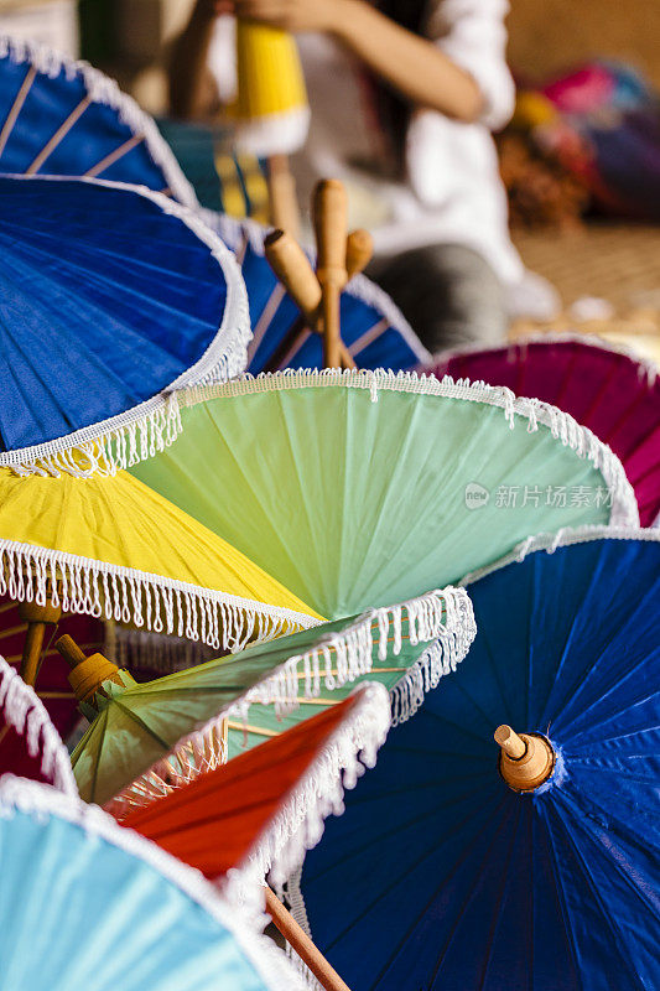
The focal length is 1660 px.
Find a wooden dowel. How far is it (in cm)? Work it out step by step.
Location: (330, 260)
Edge pixels: (330, 178), (332, 367)
Apparent span = √((332 - 330)² + (367 - 178)²) = 189 px
Actual span ≈ 18.0 cm
Depth = focal length × actual span / apparent span = 1660 × 18.0 / 189 = 158.1 cm
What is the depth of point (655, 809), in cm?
133.8
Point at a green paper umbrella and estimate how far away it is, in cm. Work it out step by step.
Location: (380, 478)
Edge pixels: (135, 471), (629, 486)
Apparent span = √((629 - 135)² + (486 - 471)²) = 494 px
Actual span ≈ 43.0 cm
Depth = focal length × actual span / apparent span = 1660 × 43.0 / 494 = 144.5 cm
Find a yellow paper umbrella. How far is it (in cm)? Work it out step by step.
Location: (270, 109)
Edge pixels: (260, 25), (292, 233)
Apparent span = √((292 - 260)² + (233 - 25)²) = 210 px
Actual span ≈ 28.6 cm
Depth = focal length × actual span / apparent span = 1660 × 28.6 / 210 = 226.1 cm
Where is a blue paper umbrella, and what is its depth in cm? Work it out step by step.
Location: (289, 327)
Edge pixels: (204, 216), (412, 364)
Apparent span = √((412 - 204)² + (364 - 216)²) = 255 px
Actual span ≈ 29.2 cm
Depth = focal length × actual span / apparent span = 1660 × 29.2 / 255 = 190.1 cm
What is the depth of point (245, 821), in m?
1.110
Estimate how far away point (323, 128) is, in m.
3.078
